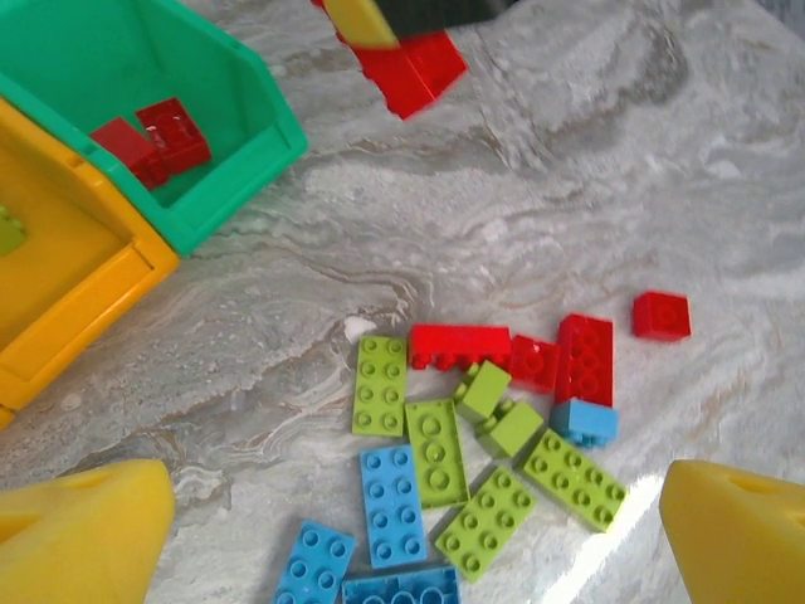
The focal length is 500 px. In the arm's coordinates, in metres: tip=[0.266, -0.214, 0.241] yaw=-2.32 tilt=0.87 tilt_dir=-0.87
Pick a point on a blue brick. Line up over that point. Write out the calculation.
Blue brick: at (393, 506)
Where the gripper would land: (365, 508)
Error right in the picture ≈ 0.016 m
Error up in the picture ≈ 0.001 m
Picture right, in the arm's axes = (cos(yaw), sin(yaw)) = (cos(-2.32), sin(-2.32)) = (-0.681, -0.732)
Picture up, in the arm's axes = (-sin(yaw), cos(yaw)) = (0.732, -0.681)
Move = error right * picture right + error up * picture up = 0.016 * (-0.681, -0.732) + 0.001 * (0.732, -0.681) = (-0.010, -0.012) m
Target = tip + move = (0.266, -0.214) + (-0.010, -0.012) = (0.256, -0.226) m
Length of the move = sqrt((-0.010)^2 + (-0.012)^2) = 0.016 m
Lined up before moving (within 0.02 m)? 0.016 < 0.02, so yes
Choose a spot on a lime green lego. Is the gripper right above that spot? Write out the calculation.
Lime green lego: at (476, 535)
Where the gripper would land: (365, 508)
Error right in the picture ≈ 0.067 m
Error up in the picture ≈ -0.014 m
Picture right, in the arm's axes = (cos(yaw), sin(yaw)) = (cos(-2.32), sin(-2.32)) = (-0.681, -0.732)
Picture up, in the arm's axes = (-sin(yaw), cos(yaw)) = (0.732, -0.681)
Move = error right * picture right + error up * picture up = 0.067 * (-0.681, -0.732) + (-0.014) * (0.732, -0.681) = (-0.056, -0.040) m
Target = tip + move = (0.266, -0.214) + (-0.056, -0.040) = (0.210, -0.254) m
Length of the move = sqrt((-0.056)^2 + (-0.040)^2) = 0.069 m
Lined up (within 0.02 m)? 0.069 >= 0.02, so no
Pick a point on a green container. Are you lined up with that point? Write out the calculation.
Green container: at (84, 63)
Where the gripper would land: (365, 508)
Error right in the picture ≈ -0.214 m
Error up in the picture ≈ 0.294 m
Picture right, in the arm's axes = (cos(yaw), sin(yaw)) = (cos(-2.32), sin(-2.32)) = (-0.681, -0.732)
Picture up, in the arm's axes = (-sin(yaw), cos(yaw)) = (0.732, -0.681)
Move = error right * picture right + error up * picture up = -0.214 * (-0.681, -0.732) + 0.294 * (0.732, -0.681) = (0.361, -0.044) m
Target = tip + move = (0.266, -0.214) + (0.361, -0.044) = (0.627, -0.258) m
Length of the move = sqrt(0.361^2 + (-0.044)^2) = 0.364 m
Lined up (within 0.02 m)? 0.364 >= 0.02, so no
